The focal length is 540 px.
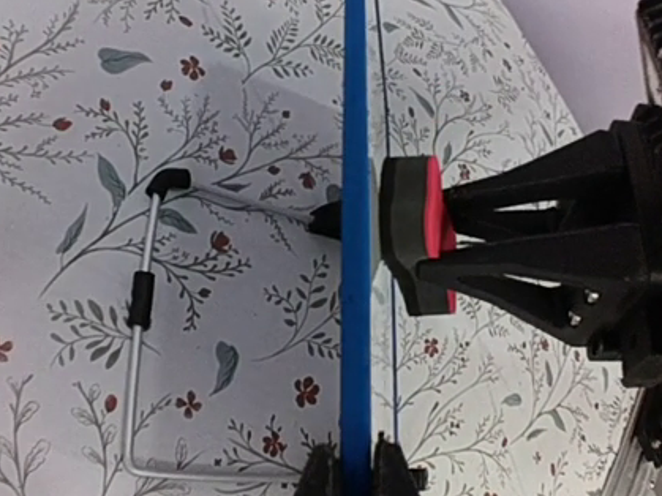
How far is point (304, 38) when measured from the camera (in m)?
0.373

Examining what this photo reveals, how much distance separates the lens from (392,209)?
0.582 ft

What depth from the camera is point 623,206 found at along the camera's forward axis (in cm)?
17.6

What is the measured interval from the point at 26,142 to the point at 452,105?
35.6cm

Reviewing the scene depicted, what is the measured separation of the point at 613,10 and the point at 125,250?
2.122ft

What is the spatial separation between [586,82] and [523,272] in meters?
0.598

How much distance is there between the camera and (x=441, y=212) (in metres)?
0.194

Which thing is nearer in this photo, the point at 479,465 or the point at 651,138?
the point at 651,138

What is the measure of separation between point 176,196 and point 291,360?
10.7 centimetres

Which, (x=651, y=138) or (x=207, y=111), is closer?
(x=651, y=138)

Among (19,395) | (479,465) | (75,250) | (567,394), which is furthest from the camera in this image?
(567,394)

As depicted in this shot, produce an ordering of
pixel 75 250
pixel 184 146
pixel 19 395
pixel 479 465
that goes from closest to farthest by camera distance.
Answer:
pixel 19 395, pixel 75 250, pixel 184 146, pixel 479 465

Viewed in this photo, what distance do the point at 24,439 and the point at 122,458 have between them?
0.147 ft

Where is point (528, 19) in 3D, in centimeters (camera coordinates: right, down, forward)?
(27.4, -31.2, 66.3)

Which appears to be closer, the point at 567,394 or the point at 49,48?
the point at 49,48

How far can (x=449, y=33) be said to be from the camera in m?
0.507

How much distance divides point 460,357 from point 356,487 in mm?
296

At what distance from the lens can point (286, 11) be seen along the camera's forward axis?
1.222ft

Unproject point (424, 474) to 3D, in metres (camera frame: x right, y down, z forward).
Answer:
(0.056, 0.143, 0.314)

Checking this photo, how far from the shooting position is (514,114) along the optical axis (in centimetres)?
53.4

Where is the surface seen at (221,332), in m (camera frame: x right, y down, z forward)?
(-0.055, 0.043, 0.270)

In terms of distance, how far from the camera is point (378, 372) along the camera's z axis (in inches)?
12.64

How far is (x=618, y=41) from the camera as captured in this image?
595mm
